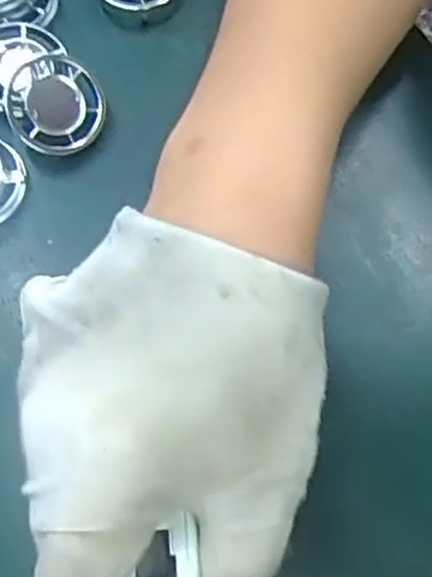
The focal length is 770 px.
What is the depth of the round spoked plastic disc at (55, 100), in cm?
30.2
